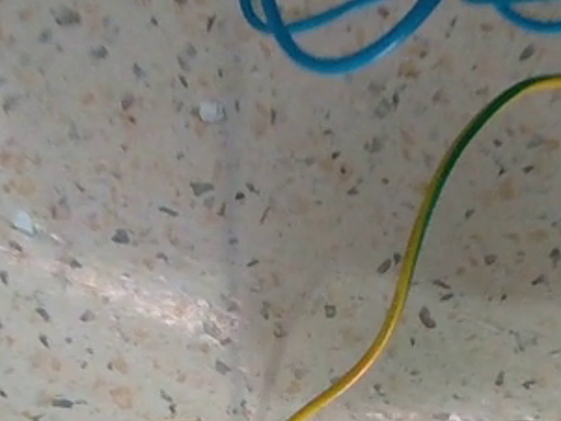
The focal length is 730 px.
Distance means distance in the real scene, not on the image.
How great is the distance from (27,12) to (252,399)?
0.263 ft

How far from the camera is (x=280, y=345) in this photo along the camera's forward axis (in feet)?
0.43

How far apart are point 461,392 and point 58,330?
75 millimetres

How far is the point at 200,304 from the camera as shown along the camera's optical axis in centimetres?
13.4

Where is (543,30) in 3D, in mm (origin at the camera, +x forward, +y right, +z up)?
(114, 42, 29)

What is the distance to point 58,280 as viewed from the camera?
0.457ft

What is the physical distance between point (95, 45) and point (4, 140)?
0.082 ft

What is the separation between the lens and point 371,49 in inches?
4.65

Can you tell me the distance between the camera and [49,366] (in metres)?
0.14

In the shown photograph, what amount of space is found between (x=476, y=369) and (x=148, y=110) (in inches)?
2.88

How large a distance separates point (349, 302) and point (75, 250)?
2.01 inches

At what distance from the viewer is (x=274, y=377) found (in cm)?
13.4

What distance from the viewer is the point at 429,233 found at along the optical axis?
12.4 centimetres

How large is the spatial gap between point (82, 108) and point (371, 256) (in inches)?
2.26

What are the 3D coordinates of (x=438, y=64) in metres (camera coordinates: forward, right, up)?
(0.118, 0.026, 0.024)

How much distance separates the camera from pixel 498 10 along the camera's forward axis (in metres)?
0.12

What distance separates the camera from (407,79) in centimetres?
12.0

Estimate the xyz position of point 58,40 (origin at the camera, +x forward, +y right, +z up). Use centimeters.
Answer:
(13.1, -3.9, 3.0)
